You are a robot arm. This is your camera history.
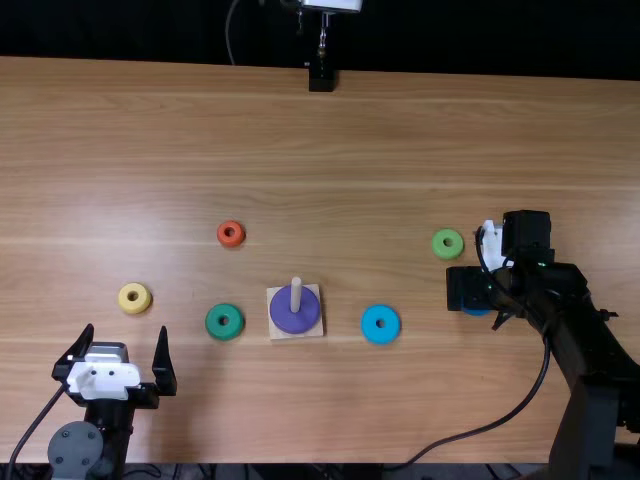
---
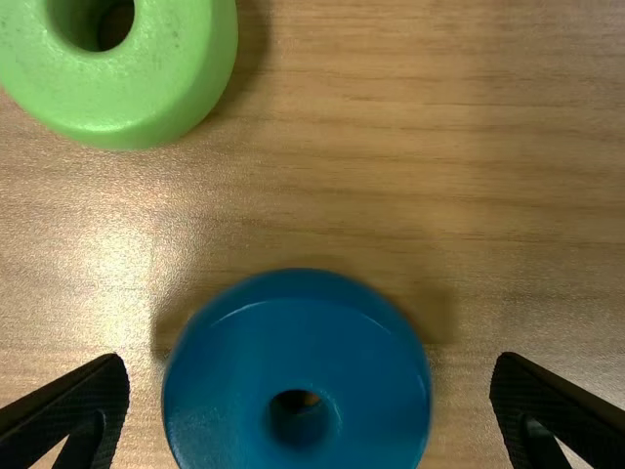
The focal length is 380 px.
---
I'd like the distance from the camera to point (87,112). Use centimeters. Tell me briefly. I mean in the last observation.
Around 7.8 cm.
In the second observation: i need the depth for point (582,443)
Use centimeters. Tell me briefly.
Estimated at 6.4 cm.
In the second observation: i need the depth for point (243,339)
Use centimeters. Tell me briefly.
8.6 cm or so.
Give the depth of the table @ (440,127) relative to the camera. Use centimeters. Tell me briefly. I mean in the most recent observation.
9.6 cm, roughly.
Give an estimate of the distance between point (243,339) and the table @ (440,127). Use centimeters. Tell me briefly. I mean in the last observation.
Close to 7.1 cm.
